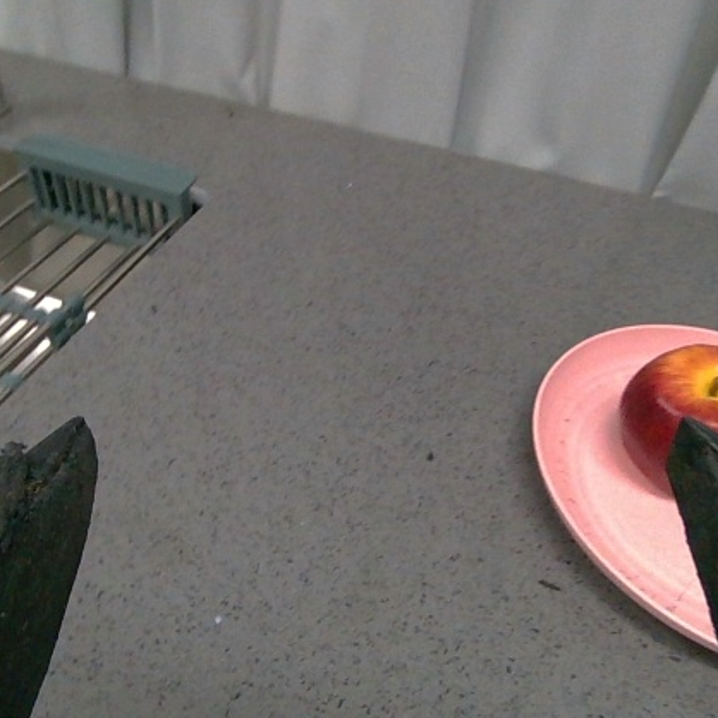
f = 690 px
### Estimate the sideways and vertical offset of the plate at pixel x=627, y=528 from the gripper's line of sight. Measure in cm. Round it. Answer in JSON. Use signs: + is left and down.
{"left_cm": -16, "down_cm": 22}

### Can you tell me the distance from the gripper's fingers to the apple at pixel x=711, y=383? Measure in cm. Round it. Answer in JSON.
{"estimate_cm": 33}

